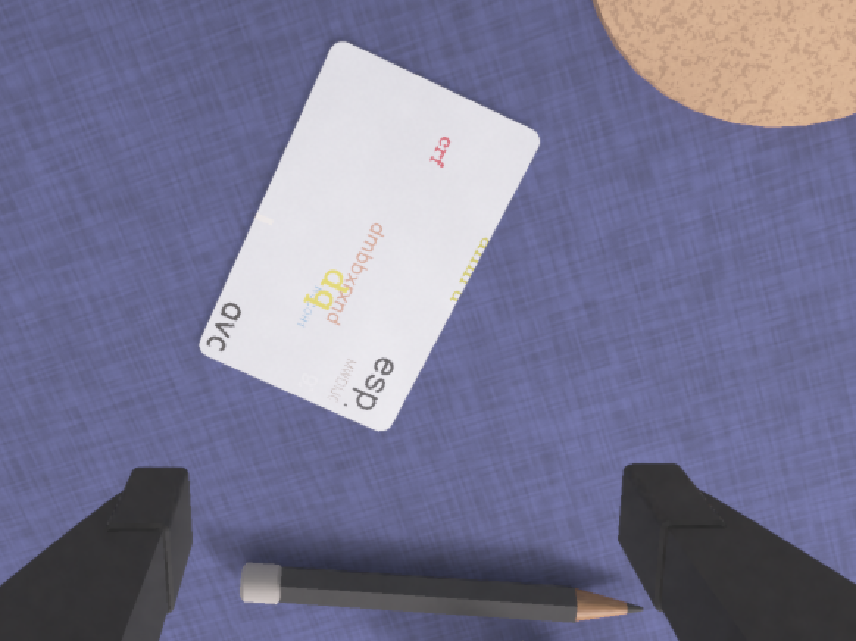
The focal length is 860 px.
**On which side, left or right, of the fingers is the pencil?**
right

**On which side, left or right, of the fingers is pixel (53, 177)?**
left

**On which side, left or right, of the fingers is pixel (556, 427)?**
right

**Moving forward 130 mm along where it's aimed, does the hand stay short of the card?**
no

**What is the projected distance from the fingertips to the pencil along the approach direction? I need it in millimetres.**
71 mm

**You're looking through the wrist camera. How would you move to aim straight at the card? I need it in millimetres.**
left by 4 mm; up by 27 mm

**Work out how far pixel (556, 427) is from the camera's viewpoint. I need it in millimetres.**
221 mm

